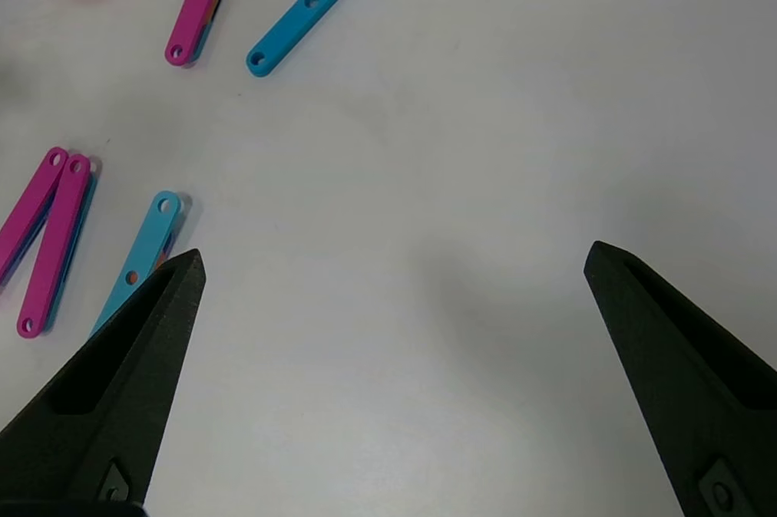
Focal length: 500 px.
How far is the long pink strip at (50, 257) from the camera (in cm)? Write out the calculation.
Physical size ≈ 12.8 cm
Edges: (27, 337), (81, 155)
Apparent size = √((81 - 27)² + (337 - 155)²) = 190 px
Depth = focal length × physical size / apparent size = 500 × 12.8 / 190 = 33.7 cm
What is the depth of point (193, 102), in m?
0.339
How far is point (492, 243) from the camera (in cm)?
26.9
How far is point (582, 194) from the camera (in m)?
0.261
